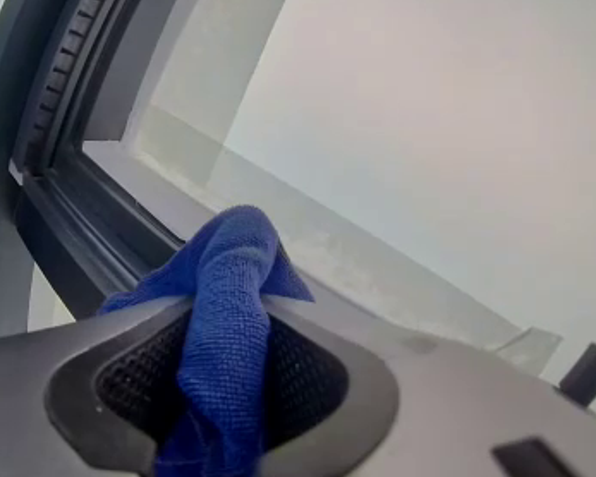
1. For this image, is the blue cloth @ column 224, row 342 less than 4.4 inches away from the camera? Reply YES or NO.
YES.
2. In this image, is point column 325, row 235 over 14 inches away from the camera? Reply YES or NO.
NO.
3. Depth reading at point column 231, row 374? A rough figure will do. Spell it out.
Three inches.
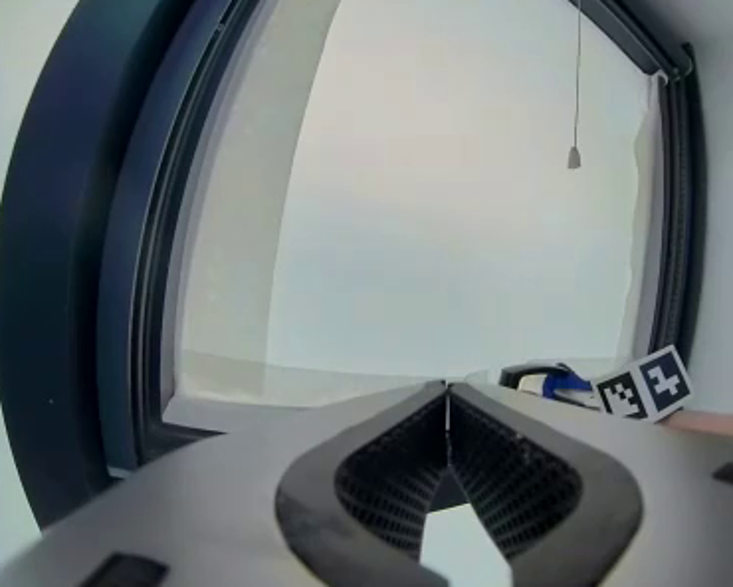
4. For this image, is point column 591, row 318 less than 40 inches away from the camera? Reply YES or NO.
YES.
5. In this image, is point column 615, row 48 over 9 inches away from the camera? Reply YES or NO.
YES.
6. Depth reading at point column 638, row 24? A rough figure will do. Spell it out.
Ten inches.
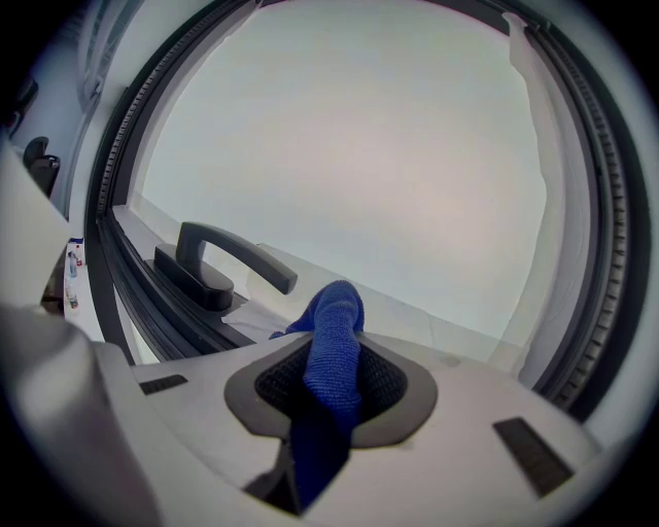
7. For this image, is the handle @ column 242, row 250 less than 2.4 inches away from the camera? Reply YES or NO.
NO.
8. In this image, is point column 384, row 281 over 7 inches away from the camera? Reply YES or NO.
NO.
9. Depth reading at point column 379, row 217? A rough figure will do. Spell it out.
Five inches.
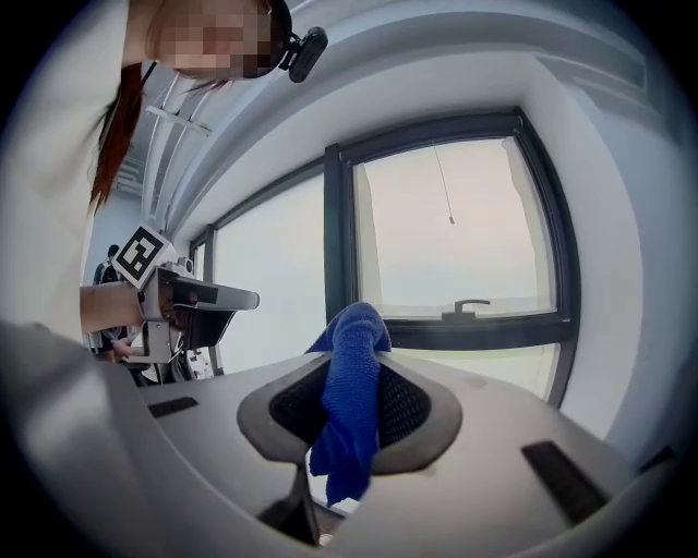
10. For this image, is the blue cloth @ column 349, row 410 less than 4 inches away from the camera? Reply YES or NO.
YES.
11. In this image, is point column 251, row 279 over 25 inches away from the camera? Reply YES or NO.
YES.
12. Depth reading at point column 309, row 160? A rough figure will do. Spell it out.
Thirty-two inches.
